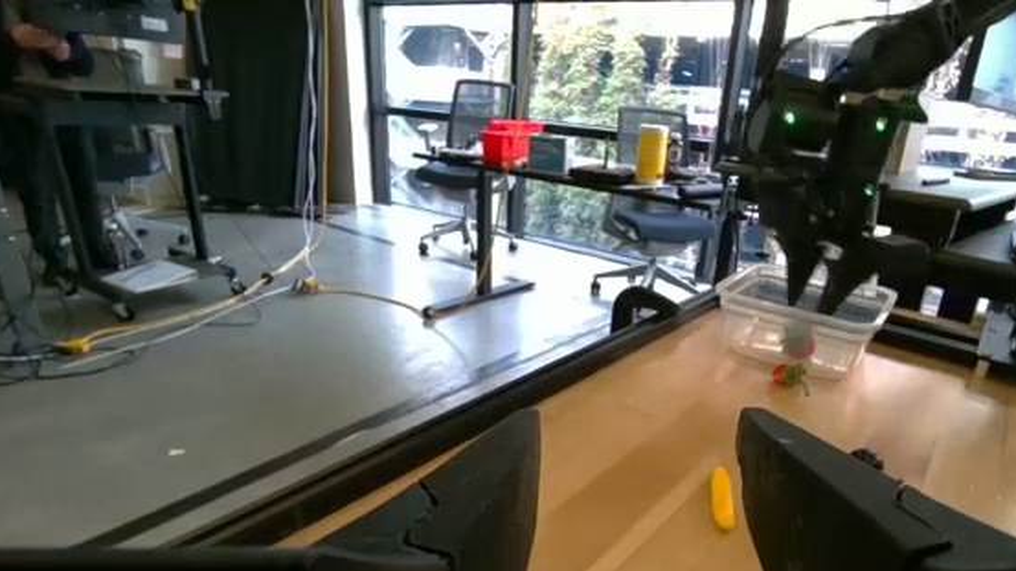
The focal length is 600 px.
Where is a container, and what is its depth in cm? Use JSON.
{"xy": [768, 324], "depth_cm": 61.4}
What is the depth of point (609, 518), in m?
0.380
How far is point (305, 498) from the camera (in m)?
0.347
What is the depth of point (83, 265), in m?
2.754
